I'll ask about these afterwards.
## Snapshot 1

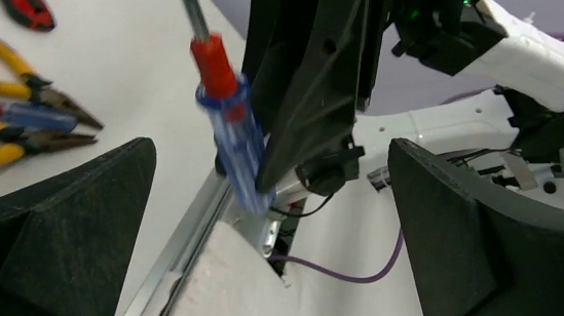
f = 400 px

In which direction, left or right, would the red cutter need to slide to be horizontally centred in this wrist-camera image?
right

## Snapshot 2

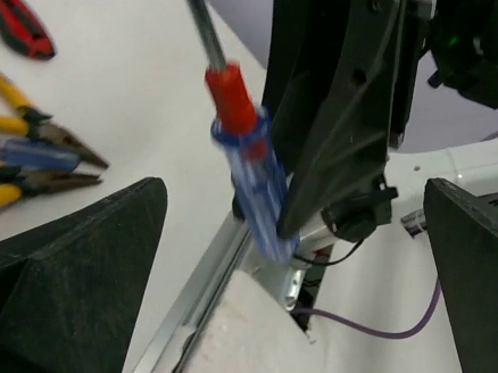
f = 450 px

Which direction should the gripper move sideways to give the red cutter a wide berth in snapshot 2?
right

